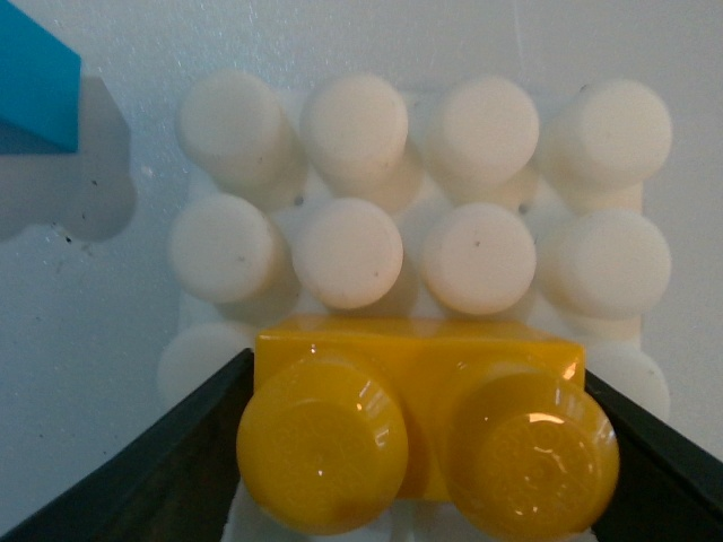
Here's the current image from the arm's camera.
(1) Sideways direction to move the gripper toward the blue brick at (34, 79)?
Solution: left
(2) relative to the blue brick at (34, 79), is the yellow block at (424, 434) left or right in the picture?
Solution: right
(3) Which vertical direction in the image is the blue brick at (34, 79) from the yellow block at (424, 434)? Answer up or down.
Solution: up
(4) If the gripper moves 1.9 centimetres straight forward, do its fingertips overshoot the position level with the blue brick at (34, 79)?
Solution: no
